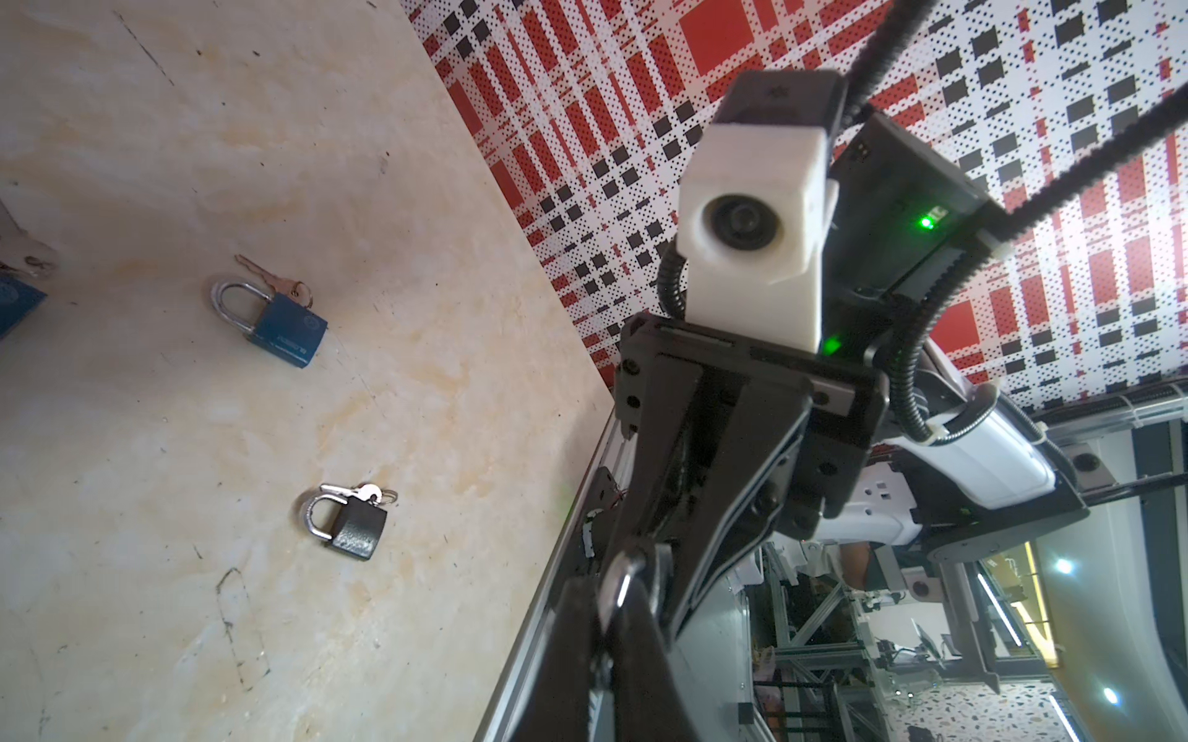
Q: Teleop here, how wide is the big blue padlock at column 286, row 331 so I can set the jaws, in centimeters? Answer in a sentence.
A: To grasp the big blue padlock at column 286, row 331, the gripper must open about 3.4 centimeters.
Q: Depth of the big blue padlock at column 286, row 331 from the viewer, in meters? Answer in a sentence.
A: The distance from the camera to the big blue padlock at column 286, row 331 is 0.272 meters.
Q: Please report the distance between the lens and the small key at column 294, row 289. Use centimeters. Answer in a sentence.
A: The camera sees the small key at column 294, row 289 at a depth of 29.8 centimeters.
